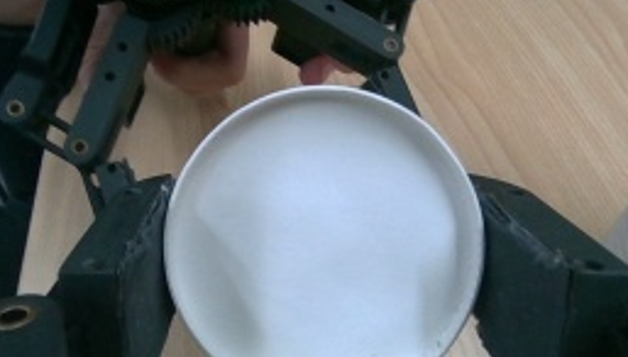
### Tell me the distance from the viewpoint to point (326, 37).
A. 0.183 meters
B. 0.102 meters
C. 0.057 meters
A

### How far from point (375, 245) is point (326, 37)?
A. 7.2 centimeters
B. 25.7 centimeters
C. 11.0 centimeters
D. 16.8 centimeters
C

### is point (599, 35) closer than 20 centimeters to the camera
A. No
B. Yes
A

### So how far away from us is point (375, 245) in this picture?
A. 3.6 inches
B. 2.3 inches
A

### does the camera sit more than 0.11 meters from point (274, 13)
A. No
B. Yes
B

